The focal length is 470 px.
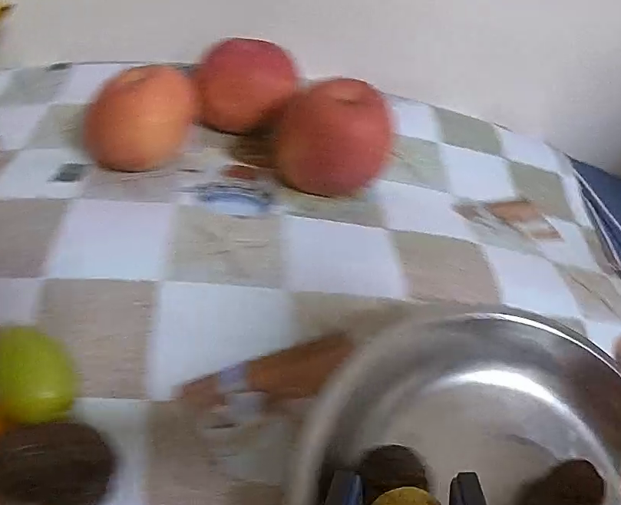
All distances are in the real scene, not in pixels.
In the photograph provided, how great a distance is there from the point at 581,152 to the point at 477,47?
0.188 m

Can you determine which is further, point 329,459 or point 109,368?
point 109,368

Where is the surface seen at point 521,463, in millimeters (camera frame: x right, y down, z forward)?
(108, 107, 207)

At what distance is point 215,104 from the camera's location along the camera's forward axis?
0.315 m

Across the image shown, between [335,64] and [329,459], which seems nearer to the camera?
[329,459]

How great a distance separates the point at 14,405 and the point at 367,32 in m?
0.377

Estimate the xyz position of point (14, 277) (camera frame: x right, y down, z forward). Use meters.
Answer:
(-0.159, 0.003, 0.217)

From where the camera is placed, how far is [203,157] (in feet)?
1.041

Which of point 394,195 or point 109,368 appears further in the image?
point 394,195

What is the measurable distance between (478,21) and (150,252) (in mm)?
337

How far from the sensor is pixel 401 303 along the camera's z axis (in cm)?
25.2

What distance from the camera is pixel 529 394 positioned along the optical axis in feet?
0.763

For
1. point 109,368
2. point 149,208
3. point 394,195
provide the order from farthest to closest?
point 394,195
point 149,208
point 109,368

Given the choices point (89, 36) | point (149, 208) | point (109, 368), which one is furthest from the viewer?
point (89, 36)

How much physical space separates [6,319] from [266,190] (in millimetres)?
173

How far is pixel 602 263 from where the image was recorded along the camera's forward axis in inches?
13.80

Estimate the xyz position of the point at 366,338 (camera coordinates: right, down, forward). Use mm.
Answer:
(28, 43, 232)

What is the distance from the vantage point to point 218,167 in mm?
311

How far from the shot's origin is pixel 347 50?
15.69 inches

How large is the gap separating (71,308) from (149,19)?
27.5 centimetres

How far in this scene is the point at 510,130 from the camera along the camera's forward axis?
457 mm

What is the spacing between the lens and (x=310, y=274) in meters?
0.254

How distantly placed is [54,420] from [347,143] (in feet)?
0.692
